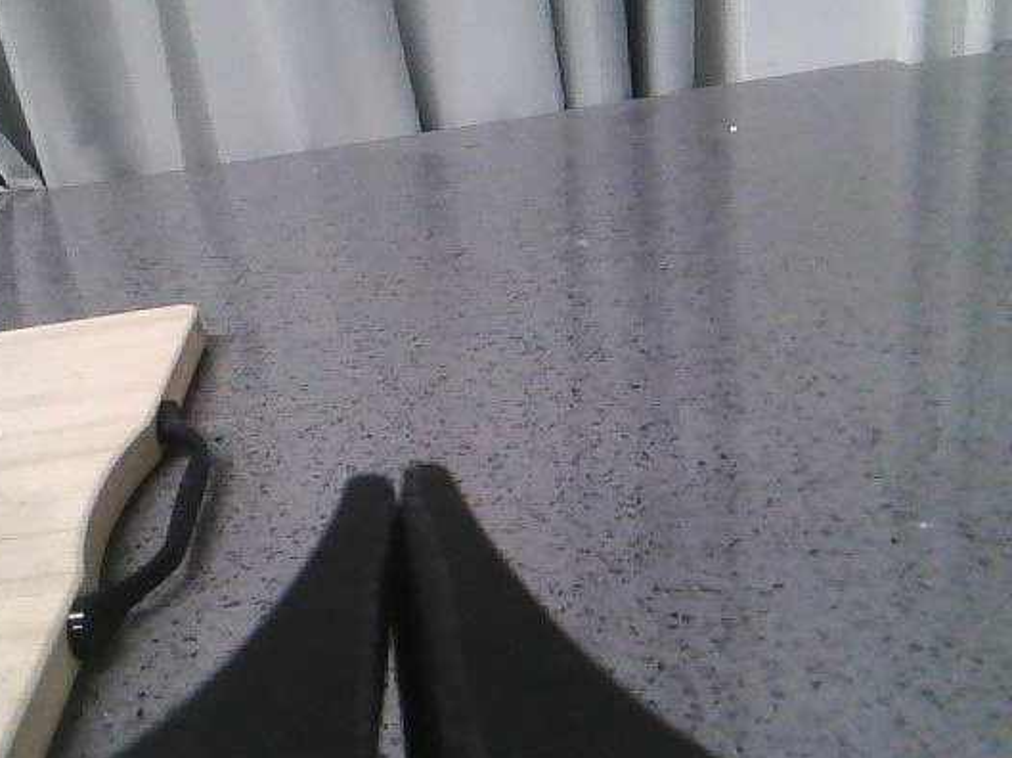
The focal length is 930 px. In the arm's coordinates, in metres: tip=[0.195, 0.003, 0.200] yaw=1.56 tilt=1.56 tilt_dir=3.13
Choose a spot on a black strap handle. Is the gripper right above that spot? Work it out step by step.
Black strap handle: pixel (184, 521)
Where the gripper would land: below the image
Gap right in the image: about -0.075 m
Gap up in the image: about 0.131 m
Image right, in the arm's axes = (cos(yaw), sin(yaw)) = (cos(1.56), sin(1.56)) = (0.011, 1.000)
Image up, in the arm's axes = (-sin(yaw), cos(yaw)) = (-1.000, 0.011)
Move = gap right * image right + gap up * image up = -0.075 * (0.011, 1.000) + 0.131 * (-1.000, 0.011) = (-0.132, -0.074) m
Target = tip + move = (0.195, 0.003) + (-0.132, -0.074) = (0.063, -0.071) m
Distance to move = sqrt((-0.132)^2 + (-0.074)^2) = 0.151 m
Lined up (within 0.02 m)? 0.151 >= 0.02, so no
